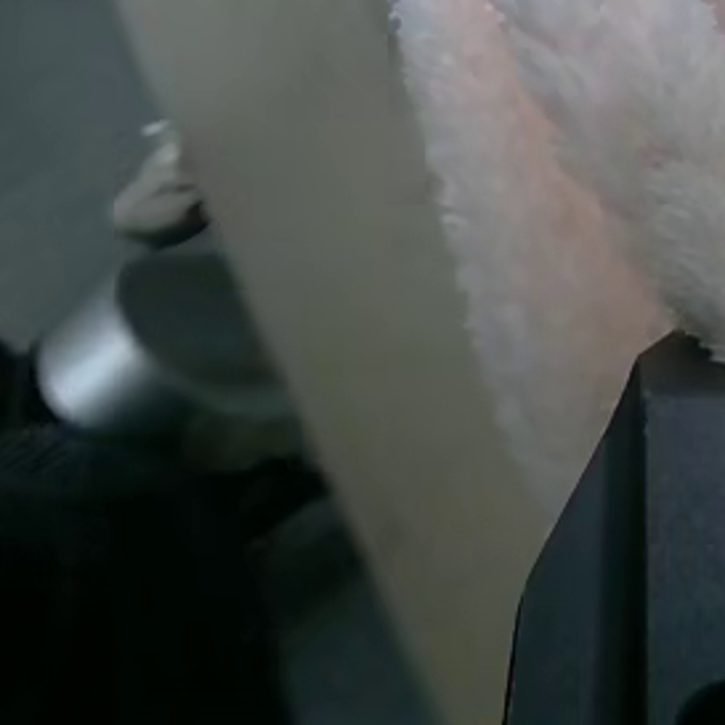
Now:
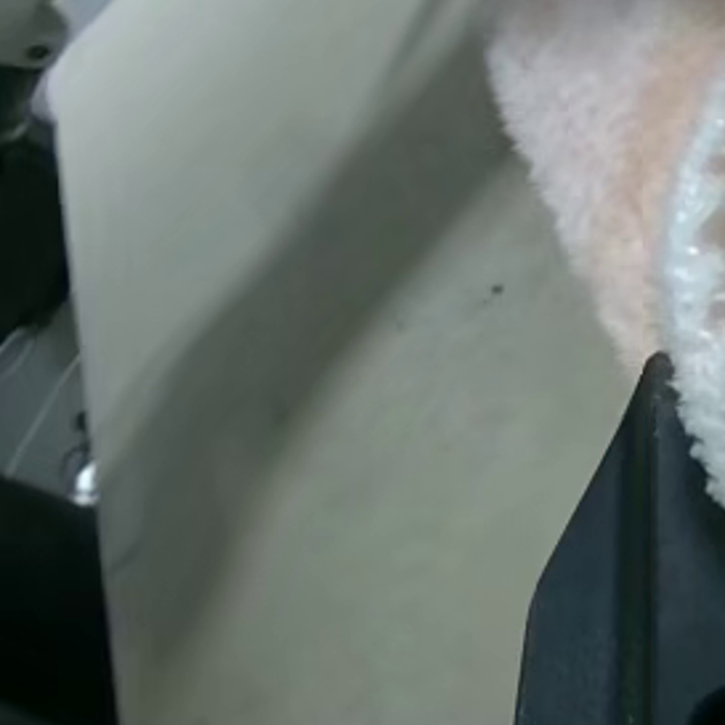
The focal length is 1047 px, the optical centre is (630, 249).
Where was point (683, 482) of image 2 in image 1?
on the gripper
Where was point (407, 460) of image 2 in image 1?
out of view
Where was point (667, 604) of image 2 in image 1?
on the gripper
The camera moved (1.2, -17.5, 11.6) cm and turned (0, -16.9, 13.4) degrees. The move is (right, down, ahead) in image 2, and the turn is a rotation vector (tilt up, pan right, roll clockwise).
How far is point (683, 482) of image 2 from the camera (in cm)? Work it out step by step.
Same point in image 1: it moves with the camera, so can't triangulate
Depth ≈ 6.5 cm
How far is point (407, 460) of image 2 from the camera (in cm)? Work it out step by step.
Same point in image 1: out of view, so can't triangulate
Depth ≈ 21.0 cm
